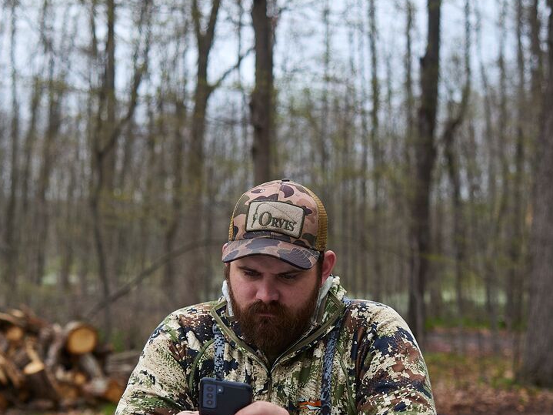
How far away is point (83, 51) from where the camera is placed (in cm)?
1931

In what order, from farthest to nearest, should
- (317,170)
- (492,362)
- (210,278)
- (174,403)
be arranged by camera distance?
1. (317,170)
2. (210,278)
3. (492,362)
4. (174,403)

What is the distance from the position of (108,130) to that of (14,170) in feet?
33.6

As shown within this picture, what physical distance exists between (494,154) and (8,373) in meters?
17.7

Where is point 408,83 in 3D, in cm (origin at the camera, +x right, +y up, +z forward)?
(308, 288, 2129)

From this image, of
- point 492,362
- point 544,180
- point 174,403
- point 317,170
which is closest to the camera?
point 174,403

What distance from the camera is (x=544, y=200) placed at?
36.9ft

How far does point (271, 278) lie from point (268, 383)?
353 mm

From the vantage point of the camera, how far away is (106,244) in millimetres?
26978

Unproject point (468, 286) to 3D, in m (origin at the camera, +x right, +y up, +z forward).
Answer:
(4.90, -2.06, 22.60)

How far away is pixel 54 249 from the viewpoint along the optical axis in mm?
32548

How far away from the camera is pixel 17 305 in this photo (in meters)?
21.1

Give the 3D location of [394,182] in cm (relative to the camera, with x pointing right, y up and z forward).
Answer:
(205, 42, 1566)

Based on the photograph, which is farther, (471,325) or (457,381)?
(471,325)

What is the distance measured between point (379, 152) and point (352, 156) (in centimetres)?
387

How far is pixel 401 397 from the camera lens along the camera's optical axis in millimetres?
2304

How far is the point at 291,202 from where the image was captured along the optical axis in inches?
95.8

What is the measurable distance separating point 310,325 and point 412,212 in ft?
44.4

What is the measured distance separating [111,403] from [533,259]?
5678 mm

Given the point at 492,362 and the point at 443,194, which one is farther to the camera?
the point at 443,194

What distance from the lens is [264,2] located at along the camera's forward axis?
1173 cm

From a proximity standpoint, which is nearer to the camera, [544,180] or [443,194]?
[544,180]

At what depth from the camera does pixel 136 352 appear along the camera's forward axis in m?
13.0
